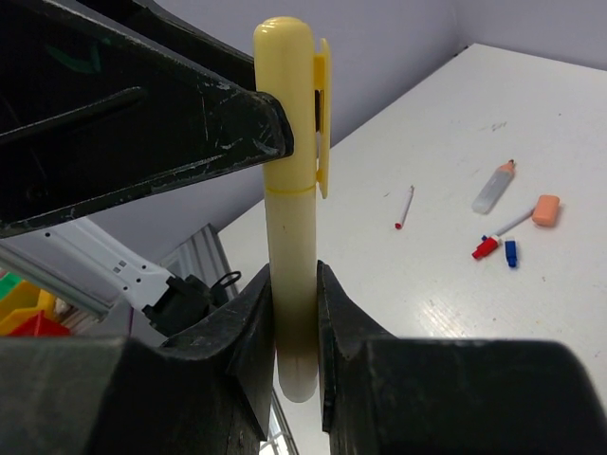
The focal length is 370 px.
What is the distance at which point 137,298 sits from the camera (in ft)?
1.584

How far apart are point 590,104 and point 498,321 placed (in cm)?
38.2

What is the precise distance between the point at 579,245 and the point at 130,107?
505 millimetres

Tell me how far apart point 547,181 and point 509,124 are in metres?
0.145

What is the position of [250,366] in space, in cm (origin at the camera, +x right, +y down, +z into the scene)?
(-1.2, 2.9, 7.6)

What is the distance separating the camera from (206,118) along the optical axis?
0.087 metres

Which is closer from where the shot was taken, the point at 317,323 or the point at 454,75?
the point at 317,323

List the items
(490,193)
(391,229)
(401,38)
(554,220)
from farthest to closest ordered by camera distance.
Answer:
1. (401,38)
2. (391,229)
3. (490,193)
4. (554,220)

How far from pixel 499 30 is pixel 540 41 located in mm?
97

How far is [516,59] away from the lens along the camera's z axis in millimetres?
707

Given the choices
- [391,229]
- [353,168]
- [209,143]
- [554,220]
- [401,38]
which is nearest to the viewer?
[209,143]

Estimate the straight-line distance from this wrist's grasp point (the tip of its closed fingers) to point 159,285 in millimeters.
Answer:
404

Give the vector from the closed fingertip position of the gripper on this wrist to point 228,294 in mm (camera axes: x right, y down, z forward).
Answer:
(-145, 106, 527)

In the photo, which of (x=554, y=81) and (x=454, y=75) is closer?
(x=554, y=81)

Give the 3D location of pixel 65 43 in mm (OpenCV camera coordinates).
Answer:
(-59, -44, 88)

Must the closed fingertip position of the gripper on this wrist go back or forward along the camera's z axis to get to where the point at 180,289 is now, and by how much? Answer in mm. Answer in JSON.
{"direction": "forward", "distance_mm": 359}

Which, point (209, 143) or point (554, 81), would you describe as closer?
point (209, 143)

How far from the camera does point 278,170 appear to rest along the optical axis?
9.6cm

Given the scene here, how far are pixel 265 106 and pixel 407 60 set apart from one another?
0.855m

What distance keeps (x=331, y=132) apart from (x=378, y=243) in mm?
360

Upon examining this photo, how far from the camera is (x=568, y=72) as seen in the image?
0.620 metres

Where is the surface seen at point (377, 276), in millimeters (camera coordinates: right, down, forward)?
(97, 75, 548)

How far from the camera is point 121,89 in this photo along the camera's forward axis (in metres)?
0.089

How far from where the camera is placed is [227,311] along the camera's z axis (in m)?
0.094

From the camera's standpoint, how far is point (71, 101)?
9.4 centimetres

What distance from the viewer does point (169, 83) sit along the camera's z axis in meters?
0.086

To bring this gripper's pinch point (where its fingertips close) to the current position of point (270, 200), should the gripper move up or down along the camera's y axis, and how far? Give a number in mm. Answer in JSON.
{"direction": "up", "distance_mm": 25}
